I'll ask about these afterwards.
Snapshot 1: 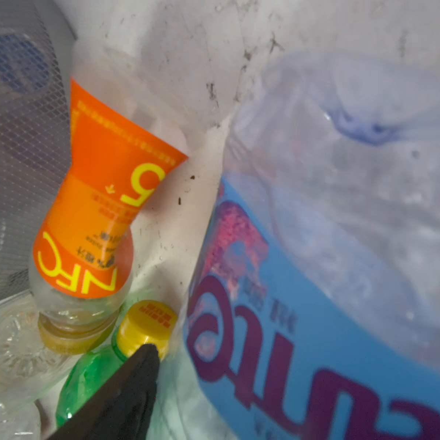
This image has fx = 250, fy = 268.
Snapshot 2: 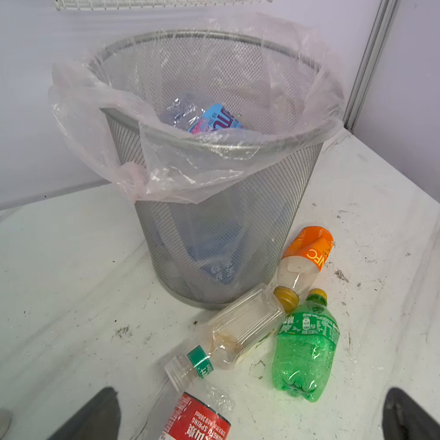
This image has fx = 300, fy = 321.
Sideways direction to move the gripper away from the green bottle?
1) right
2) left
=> 2) left
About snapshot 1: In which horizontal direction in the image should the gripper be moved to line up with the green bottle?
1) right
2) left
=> 2) left
